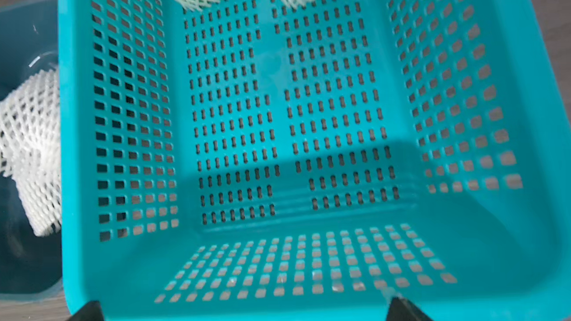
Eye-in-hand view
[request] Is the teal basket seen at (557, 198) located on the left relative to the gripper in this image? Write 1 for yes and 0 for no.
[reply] 0
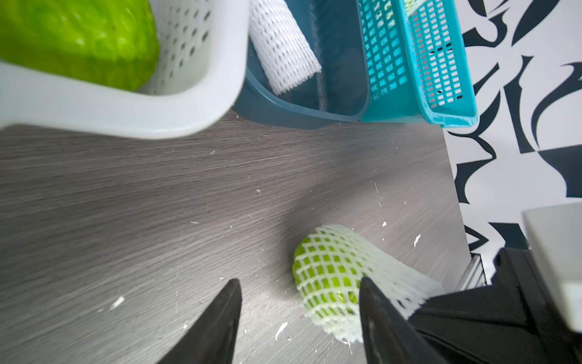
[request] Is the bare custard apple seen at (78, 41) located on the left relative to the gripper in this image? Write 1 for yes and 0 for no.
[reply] 1
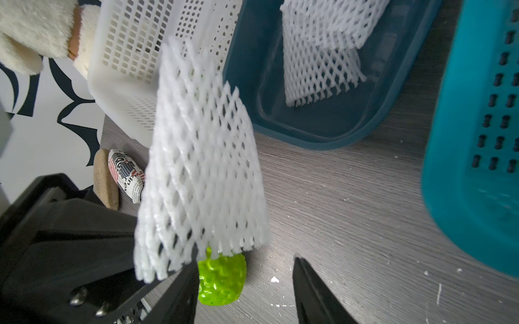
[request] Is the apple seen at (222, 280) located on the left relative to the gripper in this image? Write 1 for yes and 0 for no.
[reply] 1
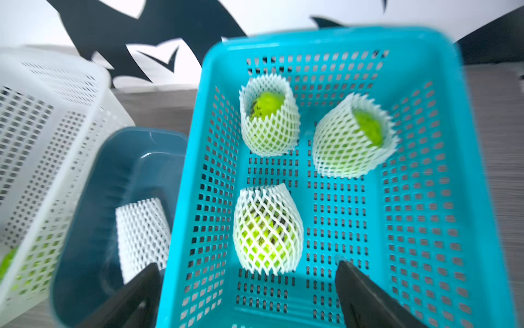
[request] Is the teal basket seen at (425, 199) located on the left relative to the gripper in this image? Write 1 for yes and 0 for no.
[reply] 0
